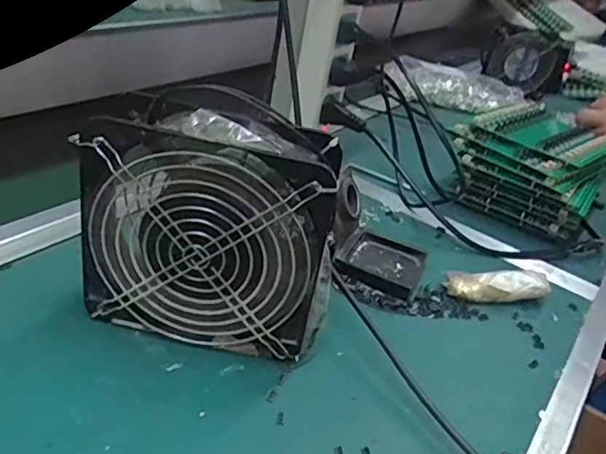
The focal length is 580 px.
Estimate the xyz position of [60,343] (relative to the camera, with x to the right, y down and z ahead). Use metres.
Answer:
(-0.158, 0.076, 0.381)

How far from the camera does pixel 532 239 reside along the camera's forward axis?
606 mm

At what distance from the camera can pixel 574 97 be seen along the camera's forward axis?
1131 millimetres

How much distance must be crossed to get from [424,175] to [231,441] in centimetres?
41.4

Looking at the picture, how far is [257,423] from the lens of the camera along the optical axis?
353 millimetres

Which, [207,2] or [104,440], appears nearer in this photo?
[104,440]

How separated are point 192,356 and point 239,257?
0.082m

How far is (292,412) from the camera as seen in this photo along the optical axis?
0.363 meters

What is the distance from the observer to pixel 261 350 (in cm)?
39.4

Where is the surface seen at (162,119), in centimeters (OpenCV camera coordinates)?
(-8.9, -6.8, 36.9)

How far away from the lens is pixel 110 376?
364 millimetres

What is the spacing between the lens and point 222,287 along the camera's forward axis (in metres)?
0.367

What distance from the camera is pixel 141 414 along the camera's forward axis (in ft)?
1.122

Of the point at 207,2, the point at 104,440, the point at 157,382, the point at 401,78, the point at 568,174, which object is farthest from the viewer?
the point at 207,2

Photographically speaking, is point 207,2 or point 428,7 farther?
point 428,7

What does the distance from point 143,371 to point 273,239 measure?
122mm

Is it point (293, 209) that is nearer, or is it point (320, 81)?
point (293, 209)

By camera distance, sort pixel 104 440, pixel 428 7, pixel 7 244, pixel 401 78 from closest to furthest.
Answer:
1. pixel 104 440
2. pixel 7 244
3. pixel 401 78
4. pixel 428 7

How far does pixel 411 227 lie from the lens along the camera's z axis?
58.8 centimetres

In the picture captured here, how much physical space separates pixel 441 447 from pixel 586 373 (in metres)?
0.160

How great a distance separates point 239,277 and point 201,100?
11.4cm

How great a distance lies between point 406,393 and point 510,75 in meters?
0.839

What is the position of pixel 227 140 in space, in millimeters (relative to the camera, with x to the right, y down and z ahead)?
(-42, -48, 324)
